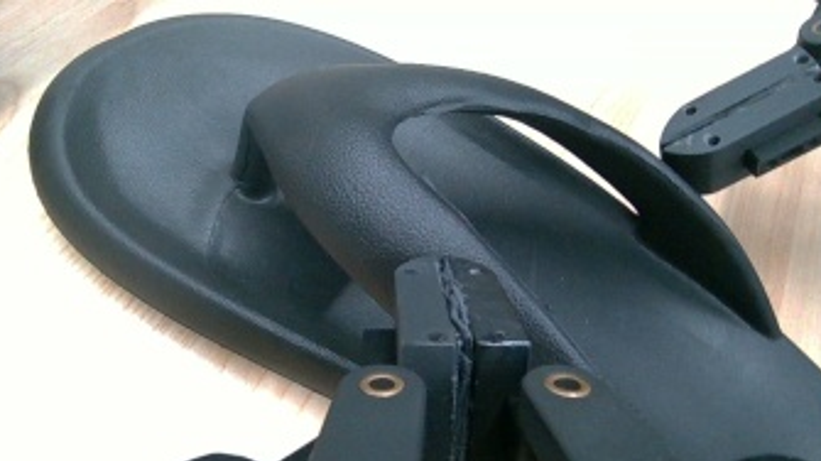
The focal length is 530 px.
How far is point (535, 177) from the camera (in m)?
0.165
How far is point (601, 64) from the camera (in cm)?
24.7
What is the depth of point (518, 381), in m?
0.079
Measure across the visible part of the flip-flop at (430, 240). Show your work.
Physical span ≈ 22.9 cm
Opposite edges: (33, 136), (779, 333)
Span in pixels = sqrt((779 - 33)^2 + (333 - 136)^2) = 772 px
